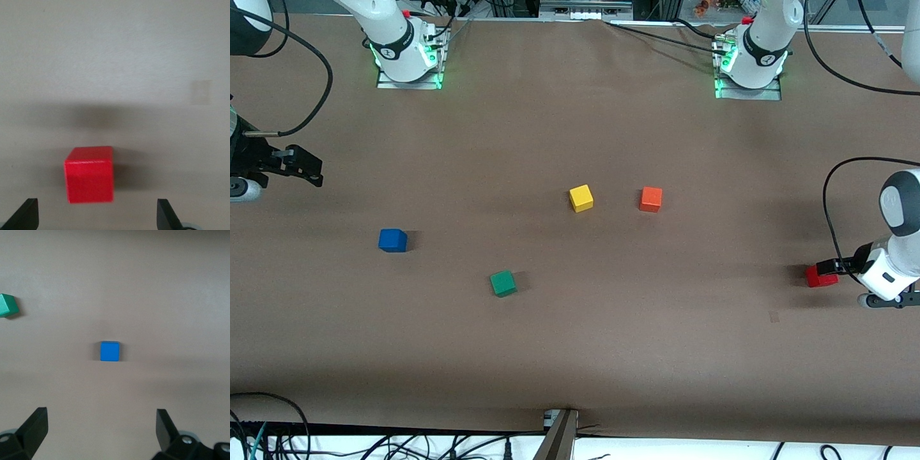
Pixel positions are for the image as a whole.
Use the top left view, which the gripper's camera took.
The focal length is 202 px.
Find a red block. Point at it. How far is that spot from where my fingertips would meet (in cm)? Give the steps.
Where the fingertips would meet: pixel (98, 203), depth ≈ 16.4 cm
Red block: pixel (89, 174), depth ≈ 20.0 cm
Forward = object depth − fingertip depth = 20.0 − 16.4 = 3.6 cm
Right of the fingertips ≈ -1.1 cm
Down from the fingertips ≈ -1.5 cm
Distance = √(forward² + right² + down²) = √(3.6² + (-1.1)² + (-1.5)²) = 4.1 cm
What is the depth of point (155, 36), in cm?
22.8
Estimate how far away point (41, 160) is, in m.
0.254
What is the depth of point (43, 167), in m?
0.256
